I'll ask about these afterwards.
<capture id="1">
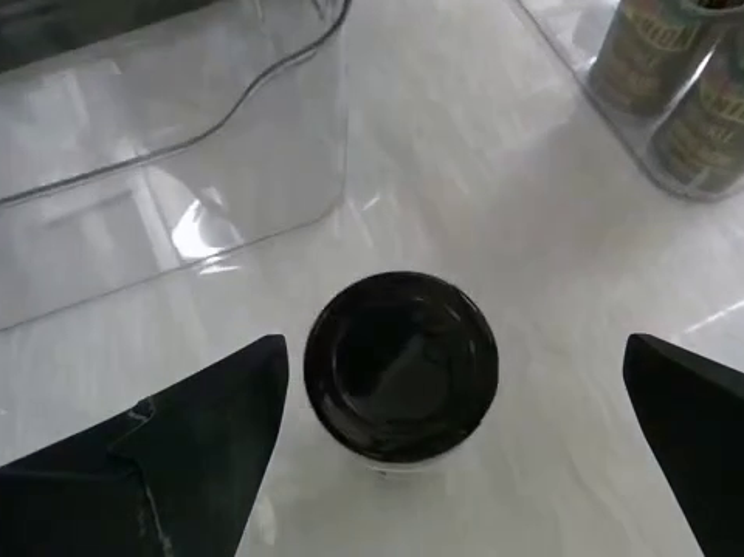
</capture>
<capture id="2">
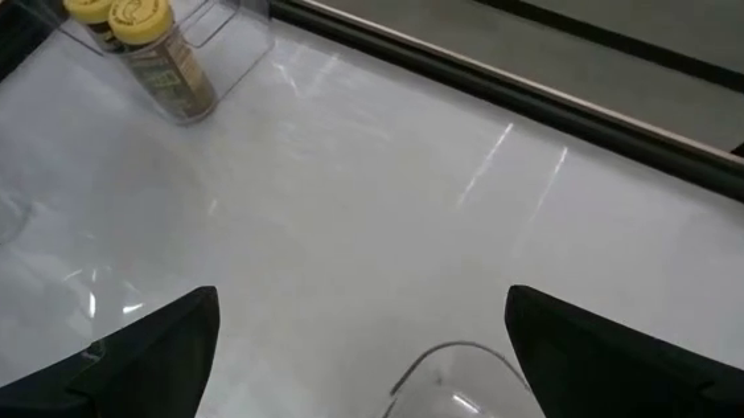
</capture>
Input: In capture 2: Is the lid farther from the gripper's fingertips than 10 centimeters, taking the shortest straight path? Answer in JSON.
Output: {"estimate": true}
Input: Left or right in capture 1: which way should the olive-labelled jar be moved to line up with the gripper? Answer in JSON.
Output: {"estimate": "left"}
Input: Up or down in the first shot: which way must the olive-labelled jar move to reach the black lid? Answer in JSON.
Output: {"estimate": "down"}
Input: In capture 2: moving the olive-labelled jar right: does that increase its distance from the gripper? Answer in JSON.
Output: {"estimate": false}
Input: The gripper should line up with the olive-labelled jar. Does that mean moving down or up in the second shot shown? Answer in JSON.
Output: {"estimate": "up"}
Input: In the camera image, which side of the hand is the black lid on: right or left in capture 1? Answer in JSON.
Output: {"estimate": "left"}
